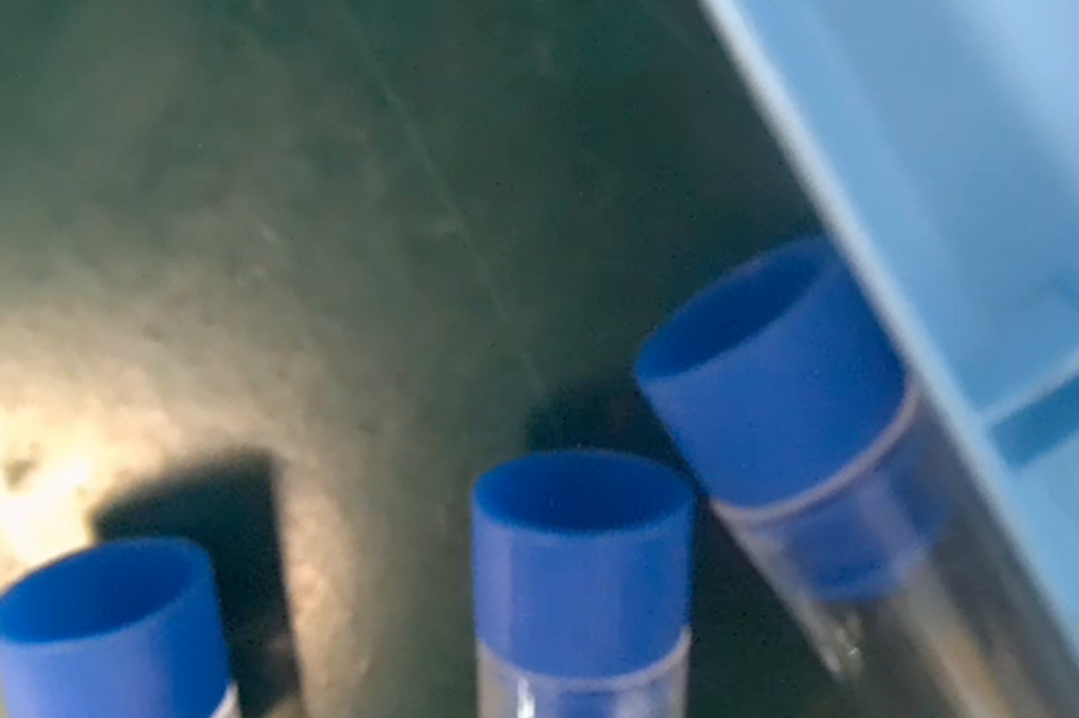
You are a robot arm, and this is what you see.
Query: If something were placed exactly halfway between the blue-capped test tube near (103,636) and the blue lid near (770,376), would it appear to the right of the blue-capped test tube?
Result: Yes.
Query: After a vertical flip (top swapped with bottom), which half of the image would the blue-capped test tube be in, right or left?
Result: Left.
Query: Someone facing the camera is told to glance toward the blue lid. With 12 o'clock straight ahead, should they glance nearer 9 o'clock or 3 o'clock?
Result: 9 o'clock.
